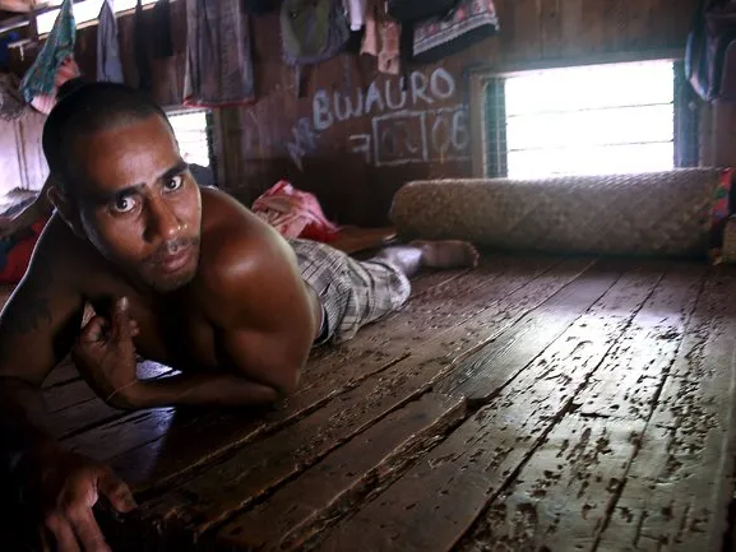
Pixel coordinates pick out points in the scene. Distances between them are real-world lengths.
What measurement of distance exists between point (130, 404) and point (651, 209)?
282 centimetres

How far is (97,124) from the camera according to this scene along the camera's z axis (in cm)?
135

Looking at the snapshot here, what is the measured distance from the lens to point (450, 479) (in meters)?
1.23

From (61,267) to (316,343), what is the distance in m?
0.89

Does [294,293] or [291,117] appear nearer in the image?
[294,293]

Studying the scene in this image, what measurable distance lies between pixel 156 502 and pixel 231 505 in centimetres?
14

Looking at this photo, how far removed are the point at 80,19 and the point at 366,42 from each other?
370cm

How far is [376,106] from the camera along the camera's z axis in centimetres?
565

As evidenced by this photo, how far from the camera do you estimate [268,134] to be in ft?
20.8

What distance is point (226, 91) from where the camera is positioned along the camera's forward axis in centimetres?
623

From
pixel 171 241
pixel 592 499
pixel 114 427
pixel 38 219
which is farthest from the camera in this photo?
pixel 38 219

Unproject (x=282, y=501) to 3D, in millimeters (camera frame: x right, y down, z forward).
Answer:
(-145, 383, 1172)

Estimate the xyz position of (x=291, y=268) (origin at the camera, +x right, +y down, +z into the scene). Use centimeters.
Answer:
(-17, -2, 156)

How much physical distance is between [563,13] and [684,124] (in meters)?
1.12

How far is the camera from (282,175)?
636 cm

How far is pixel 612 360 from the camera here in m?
1.92

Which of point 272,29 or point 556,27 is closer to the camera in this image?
point 556,27

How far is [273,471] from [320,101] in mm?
5010

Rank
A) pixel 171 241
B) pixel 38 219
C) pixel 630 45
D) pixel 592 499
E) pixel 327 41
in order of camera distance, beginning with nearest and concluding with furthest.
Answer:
pixel 592 499
pixel 171 241
pixel 38 219
pixel 630 45
pixel 327 41

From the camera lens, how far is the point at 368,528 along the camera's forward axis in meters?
1.08

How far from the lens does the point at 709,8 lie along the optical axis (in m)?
3.97

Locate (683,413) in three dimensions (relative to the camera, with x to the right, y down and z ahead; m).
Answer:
(0.68, 0.30, 1.49)

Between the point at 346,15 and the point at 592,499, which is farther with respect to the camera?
the point at 346,15
